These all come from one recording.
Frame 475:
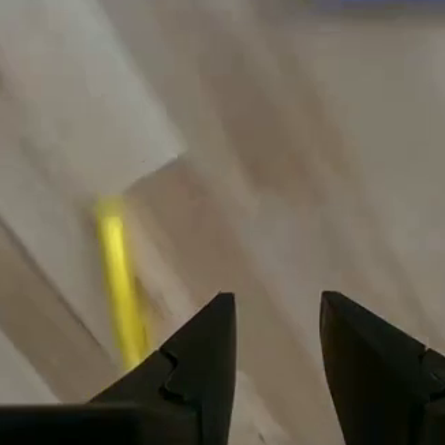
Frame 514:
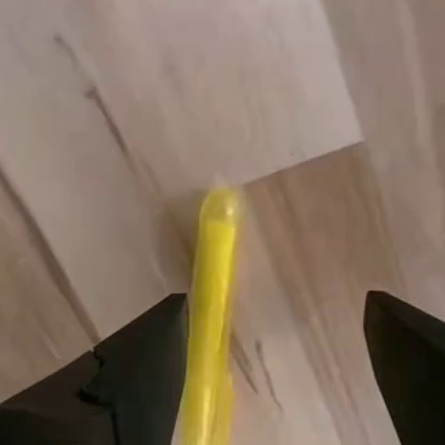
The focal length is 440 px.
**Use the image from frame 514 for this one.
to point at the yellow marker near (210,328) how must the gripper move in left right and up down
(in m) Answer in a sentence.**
To line the gripper up with the yellow marker near (210,328), it should move 0.019 m to the left and 0.014 m down.

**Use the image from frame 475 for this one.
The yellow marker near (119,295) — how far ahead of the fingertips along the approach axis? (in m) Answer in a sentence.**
The approach depth from the fingertips to the yellow marker near (119,295) is about 0.073 m.

